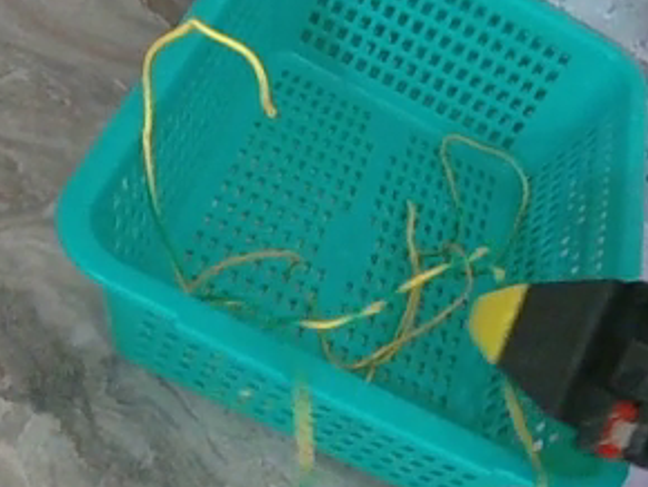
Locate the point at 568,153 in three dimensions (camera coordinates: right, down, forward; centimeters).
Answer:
(16.1, -5.8, 58.7)

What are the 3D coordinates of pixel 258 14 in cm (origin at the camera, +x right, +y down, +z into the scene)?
(-4.0, -13.5, 53.8)

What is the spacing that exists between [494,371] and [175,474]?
0.652 ft

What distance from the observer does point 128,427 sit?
0.408 metres

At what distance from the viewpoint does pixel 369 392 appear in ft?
1.120

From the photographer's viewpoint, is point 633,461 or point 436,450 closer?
point 633,461

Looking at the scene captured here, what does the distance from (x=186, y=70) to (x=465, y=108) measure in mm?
255

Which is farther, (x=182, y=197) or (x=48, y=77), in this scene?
(x=48, y=77)

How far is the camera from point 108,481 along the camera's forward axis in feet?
1.274

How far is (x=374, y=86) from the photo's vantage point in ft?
2.036

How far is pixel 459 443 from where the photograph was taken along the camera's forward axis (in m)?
0.343

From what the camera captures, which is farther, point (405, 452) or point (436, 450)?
point (405, 452)

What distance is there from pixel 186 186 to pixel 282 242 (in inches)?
2.50

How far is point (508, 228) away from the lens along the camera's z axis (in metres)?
0.593

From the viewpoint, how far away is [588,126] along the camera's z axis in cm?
58.4

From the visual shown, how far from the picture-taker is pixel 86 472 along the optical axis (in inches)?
15.24

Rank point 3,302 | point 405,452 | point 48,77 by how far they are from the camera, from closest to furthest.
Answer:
point 405,452
point 3,302
point 48,77

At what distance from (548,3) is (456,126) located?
99 mm

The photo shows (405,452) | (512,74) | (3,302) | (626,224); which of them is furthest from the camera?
(512,74)

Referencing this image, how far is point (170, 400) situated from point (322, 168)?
0.199 meters

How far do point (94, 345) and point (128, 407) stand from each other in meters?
0.037

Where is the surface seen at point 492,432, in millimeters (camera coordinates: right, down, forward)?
(92, 103, 470)

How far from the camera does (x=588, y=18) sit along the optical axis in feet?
1.953
